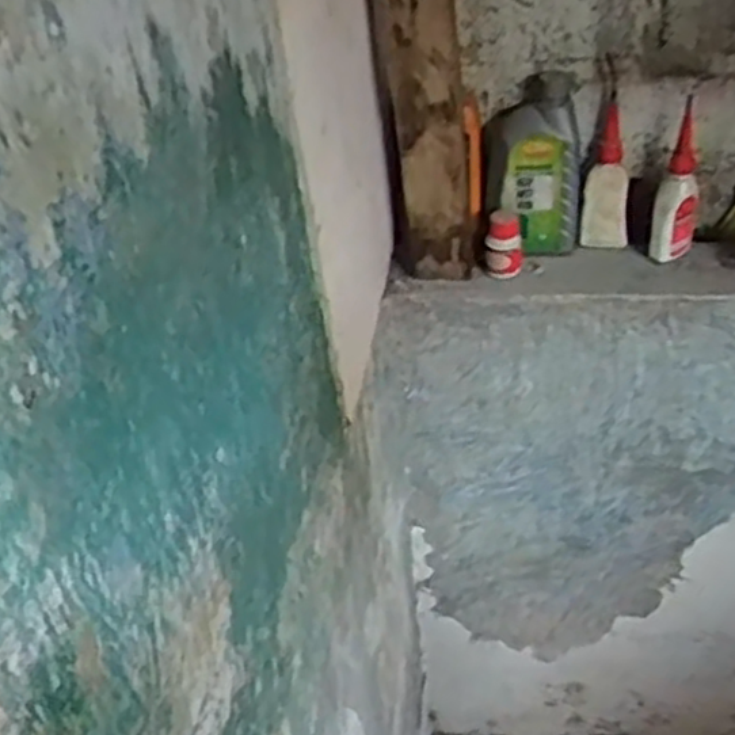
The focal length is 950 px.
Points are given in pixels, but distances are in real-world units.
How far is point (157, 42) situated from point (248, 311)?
19.3 cm

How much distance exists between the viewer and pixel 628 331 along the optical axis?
3.567 feet

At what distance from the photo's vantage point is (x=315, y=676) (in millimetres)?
804

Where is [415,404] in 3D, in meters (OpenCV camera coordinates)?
(0.059, 0.046, 1.164)

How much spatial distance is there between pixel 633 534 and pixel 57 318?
1052 mm

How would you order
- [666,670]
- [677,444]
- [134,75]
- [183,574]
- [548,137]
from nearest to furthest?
[134,75] → [183,574] → [548,137] → [677,444] → [666,670]

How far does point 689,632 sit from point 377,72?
0.924m

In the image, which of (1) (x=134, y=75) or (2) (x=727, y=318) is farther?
(2) (x=727, y=318)

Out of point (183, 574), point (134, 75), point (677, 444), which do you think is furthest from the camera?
point (677, 444)

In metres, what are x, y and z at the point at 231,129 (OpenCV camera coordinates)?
(-0.085, -0.148, 0.592)

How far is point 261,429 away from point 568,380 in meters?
0.584

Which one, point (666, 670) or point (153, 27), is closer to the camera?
point (153, 27)

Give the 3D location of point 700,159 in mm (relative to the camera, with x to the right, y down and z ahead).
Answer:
(385, -241, 1093)

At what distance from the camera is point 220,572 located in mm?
563

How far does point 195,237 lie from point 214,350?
0.068 metres

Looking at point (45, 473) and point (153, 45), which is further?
point (153, 45)

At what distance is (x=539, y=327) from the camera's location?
43.25 inches

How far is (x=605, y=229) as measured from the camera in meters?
1.143

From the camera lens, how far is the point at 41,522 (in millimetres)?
367

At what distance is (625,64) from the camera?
41.51 inches

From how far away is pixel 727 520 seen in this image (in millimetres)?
1235

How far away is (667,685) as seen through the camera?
4.800 feet

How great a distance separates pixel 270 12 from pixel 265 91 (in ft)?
0.176
